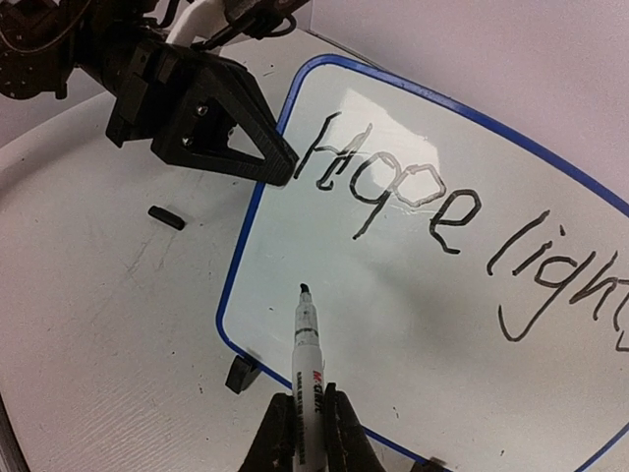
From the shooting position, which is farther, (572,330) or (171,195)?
(171,195)

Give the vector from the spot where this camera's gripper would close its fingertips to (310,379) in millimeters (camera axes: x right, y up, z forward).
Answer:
(-2, 8, 2)

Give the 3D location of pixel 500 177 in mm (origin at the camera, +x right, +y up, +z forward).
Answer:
(98, 30, 151)

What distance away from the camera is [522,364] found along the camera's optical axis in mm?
163

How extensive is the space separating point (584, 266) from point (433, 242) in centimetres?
8.8

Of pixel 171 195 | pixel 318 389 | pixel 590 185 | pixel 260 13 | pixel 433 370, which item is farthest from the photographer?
pixel 171 195

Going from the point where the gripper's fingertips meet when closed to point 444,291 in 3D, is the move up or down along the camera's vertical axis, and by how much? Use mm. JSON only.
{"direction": "up", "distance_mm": 21}

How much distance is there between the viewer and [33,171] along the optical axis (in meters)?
0.360

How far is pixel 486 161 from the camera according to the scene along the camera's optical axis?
15.2 centimetres

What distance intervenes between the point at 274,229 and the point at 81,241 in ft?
0.795

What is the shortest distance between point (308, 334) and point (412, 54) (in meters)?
0.608

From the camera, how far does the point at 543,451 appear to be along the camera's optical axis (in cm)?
16.3

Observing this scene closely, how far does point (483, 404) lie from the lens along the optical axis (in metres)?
0.177

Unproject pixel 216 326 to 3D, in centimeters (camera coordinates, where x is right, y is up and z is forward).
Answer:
(-7.7, -7.7, 27.5)

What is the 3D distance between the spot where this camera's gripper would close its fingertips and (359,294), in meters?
0.108

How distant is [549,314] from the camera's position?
0.152 meters

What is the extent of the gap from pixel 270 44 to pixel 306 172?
54.8cm

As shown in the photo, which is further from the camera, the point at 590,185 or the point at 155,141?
the point at 155,141

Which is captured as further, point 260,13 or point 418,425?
point 418,425

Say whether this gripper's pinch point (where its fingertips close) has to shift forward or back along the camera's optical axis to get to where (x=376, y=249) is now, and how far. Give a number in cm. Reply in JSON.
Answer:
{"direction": "forward", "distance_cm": 9.3}

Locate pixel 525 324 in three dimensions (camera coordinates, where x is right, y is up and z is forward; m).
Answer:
(0.122, -0.049, 0.158)

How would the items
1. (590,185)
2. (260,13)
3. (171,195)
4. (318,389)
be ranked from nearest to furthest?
(318,389) → (590,185) → (260,13) → (171,195)

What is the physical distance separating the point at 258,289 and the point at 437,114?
0.156 meters

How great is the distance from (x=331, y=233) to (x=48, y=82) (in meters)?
0.230

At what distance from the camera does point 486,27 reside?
409 millimetres

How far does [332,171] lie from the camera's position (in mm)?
187

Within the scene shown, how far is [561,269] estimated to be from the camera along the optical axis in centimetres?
14.5
